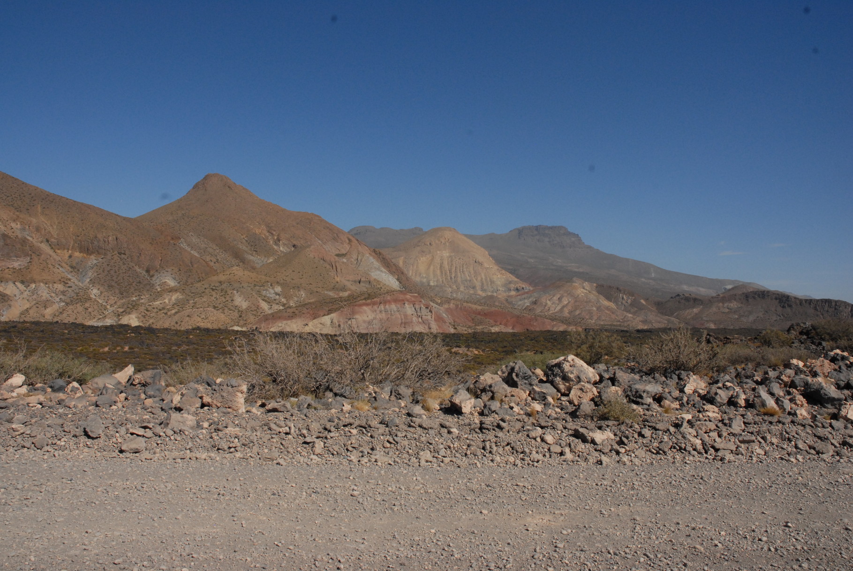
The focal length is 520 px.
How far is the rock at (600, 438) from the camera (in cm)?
739.1
